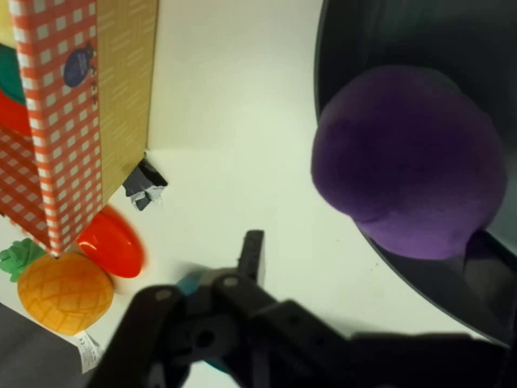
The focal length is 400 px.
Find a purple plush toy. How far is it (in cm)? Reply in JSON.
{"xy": [409, 171], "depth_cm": 13.8}
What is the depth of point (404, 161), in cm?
13.8
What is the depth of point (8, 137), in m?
0.288
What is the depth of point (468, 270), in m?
0.157
